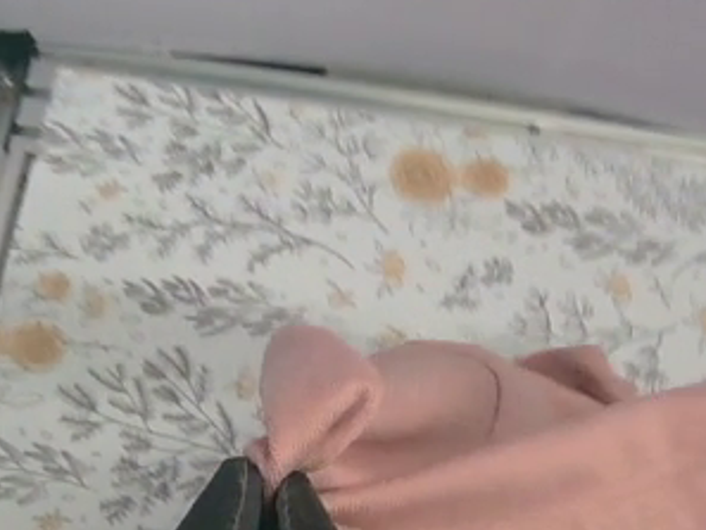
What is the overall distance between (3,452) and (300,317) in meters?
0.183

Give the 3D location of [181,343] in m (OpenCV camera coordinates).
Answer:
(-0.098, 0.045, 0.524)

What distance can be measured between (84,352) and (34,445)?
5.9cm

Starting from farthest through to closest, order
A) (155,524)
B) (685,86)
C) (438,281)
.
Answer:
(685,86)
(438,281)
(155,524)

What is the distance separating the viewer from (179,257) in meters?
0.548

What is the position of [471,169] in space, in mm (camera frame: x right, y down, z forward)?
(73, -58, 603)

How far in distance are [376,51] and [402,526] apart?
1.578ft

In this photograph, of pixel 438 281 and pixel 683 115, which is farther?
pixel 683 115

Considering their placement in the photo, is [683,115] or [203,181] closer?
[203,181]

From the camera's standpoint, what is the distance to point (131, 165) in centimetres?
57.1

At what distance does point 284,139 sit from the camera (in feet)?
1.950

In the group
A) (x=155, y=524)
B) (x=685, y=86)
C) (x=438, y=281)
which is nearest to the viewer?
(x=155, y=524)

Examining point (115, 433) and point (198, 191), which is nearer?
point (115, 433)

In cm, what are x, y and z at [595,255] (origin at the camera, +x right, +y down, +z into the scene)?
(14.7, -0.4, 58.9)

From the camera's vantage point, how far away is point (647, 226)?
0.603m

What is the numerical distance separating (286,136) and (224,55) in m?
0.078

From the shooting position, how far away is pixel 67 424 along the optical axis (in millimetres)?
494

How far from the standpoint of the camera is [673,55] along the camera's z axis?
59.4 centimetres

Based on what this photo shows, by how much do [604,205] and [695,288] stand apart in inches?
2.94

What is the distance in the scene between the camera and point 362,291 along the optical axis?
55.5cm

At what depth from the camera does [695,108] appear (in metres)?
0.632

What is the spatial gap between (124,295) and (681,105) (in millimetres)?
374

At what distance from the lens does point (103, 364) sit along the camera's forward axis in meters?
0.512
